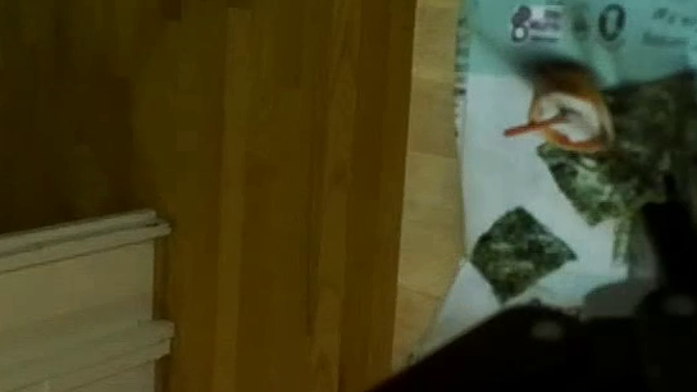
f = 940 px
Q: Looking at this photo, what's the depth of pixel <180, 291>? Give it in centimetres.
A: 181.1 cm
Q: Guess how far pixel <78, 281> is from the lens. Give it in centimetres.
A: 166.9 cm
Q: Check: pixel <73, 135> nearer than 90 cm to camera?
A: no
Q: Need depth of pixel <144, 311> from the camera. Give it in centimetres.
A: 177.9 cm
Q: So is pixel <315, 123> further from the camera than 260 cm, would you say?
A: no
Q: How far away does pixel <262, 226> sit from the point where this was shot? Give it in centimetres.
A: 164.8 cm
